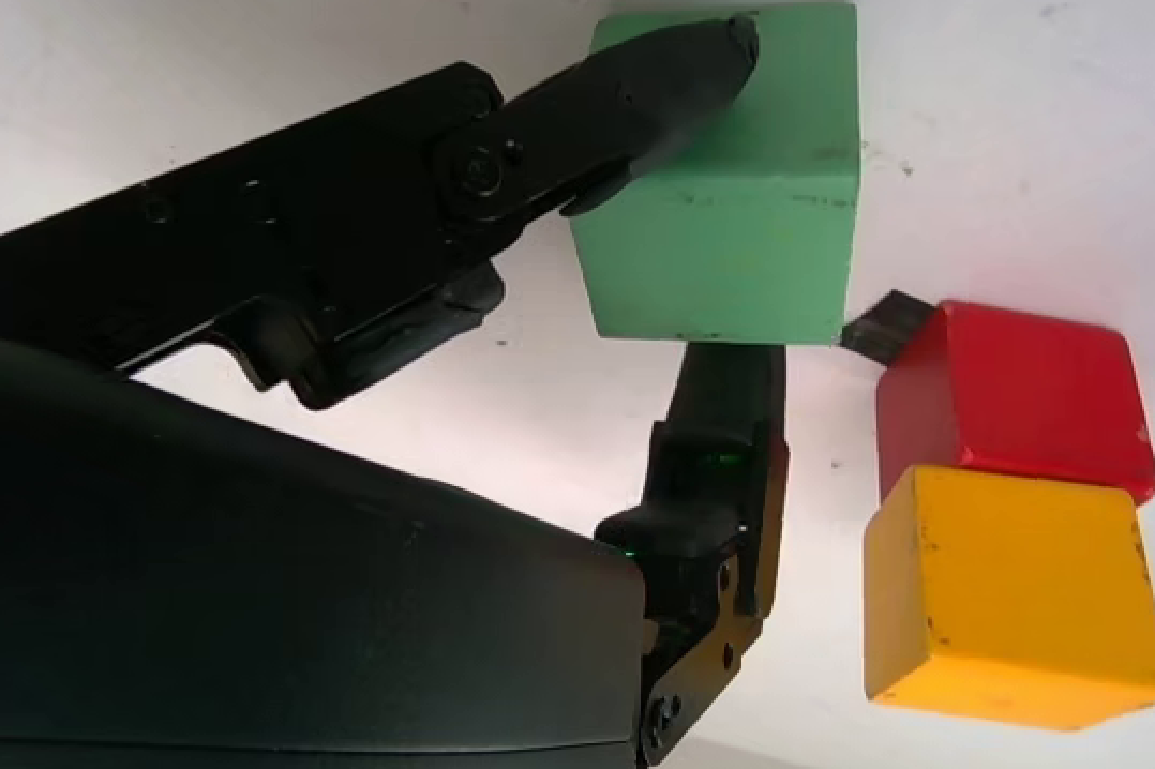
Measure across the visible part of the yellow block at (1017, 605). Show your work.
Real size ~ 5.7 cm
Endpoints: (1003, 720), (1033, 480)
Apparent size = sqrt((1033 - 1003)**2 + (720 - 480)**2) = 242 px
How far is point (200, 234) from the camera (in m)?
0.08
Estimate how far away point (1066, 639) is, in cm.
17.2
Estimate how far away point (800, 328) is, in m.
0.15
